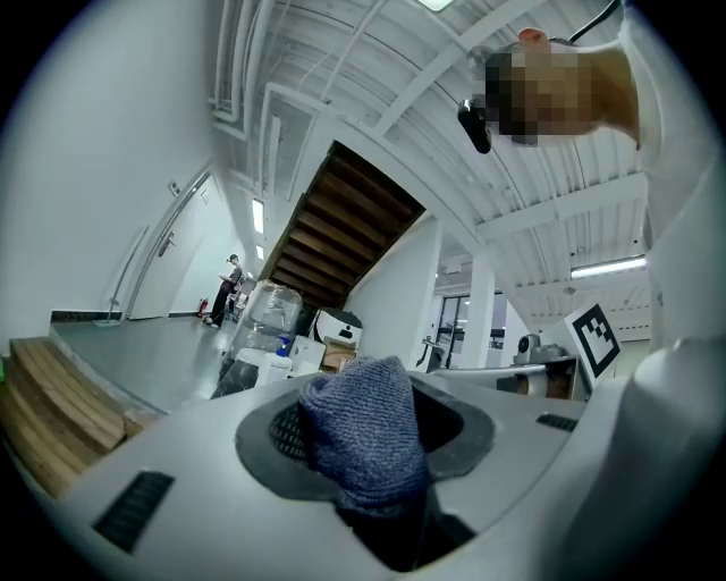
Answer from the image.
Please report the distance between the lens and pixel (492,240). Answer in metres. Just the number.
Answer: 2.03
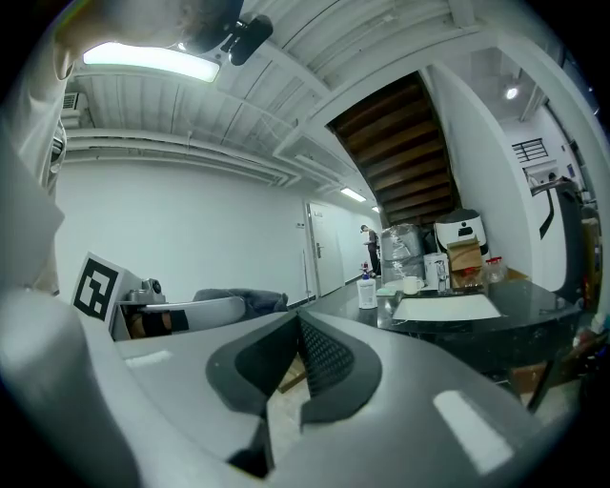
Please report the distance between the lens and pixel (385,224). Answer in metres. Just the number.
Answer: 2.53
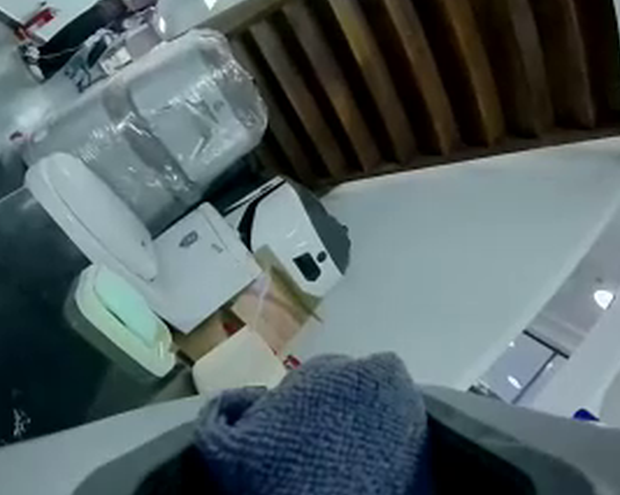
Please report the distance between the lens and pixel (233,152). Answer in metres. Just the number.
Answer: 1.36
